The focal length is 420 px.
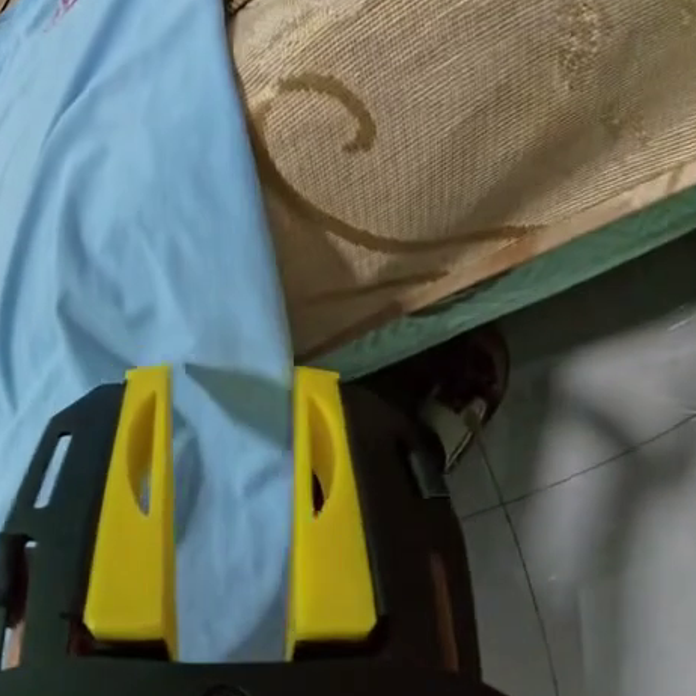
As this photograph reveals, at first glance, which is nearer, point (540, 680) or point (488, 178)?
point (488, 178)

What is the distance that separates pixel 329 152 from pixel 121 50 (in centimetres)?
13.5

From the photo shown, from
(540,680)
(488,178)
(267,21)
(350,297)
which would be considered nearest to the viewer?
(267,21)

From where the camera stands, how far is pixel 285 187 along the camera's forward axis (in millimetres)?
152

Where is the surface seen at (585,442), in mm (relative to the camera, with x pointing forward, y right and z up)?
(535, 332, -118)

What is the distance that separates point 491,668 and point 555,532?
0.808ft

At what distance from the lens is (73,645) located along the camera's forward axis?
44 mm

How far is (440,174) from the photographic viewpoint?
6.10 inches

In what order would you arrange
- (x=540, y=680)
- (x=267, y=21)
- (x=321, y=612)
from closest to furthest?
(x=321, y=612), (x=267, y=21), (x=540, y=680)

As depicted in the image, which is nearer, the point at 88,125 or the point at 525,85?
the point at 525,85

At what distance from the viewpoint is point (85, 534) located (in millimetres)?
59

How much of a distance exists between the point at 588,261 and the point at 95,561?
25.1 centimetres

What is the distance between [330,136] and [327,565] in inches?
5.27

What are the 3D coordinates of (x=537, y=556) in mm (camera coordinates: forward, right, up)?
(543, 288, -285)

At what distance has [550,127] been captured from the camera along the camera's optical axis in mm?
143

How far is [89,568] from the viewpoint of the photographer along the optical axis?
5.4cm

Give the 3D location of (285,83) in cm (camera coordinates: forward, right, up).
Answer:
(12.9, -1.7, 9.1)

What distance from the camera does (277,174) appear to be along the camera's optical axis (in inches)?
5.82

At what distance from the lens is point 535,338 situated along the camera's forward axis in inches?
22.83

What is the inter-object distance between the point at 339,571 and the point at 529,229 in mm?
177

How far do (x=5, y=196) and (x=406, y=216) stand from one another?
28.6 centimetres

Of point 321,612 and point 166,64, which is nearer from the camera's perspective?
point 321,612

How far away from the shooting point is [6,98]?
277mm
